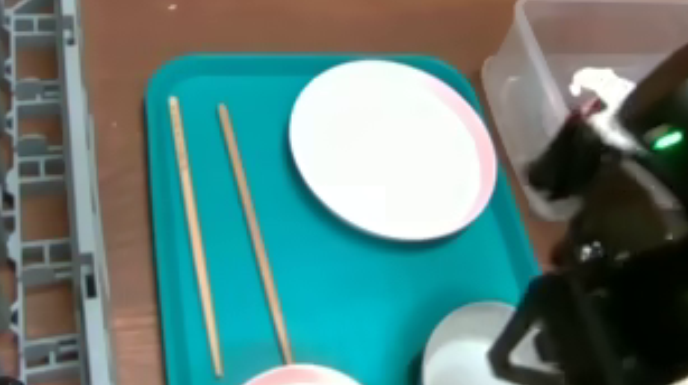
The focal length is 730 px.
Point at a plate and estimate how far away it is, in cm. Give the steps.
Location: (393, 151)
Opposite edges: (292, 117), (494, 184)
Apparent span = √((494 − 292)² + (184 − 117)²) = 213 px
Real span ≈ 18.7 cm
Distance from the camera = focal length × real span / apparent span = 730 × 18.7 / 213 = 64.1 cm
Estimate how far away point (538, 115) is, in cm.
62.8
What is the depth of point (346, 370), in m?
0.53
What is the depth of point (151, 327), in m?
0.51
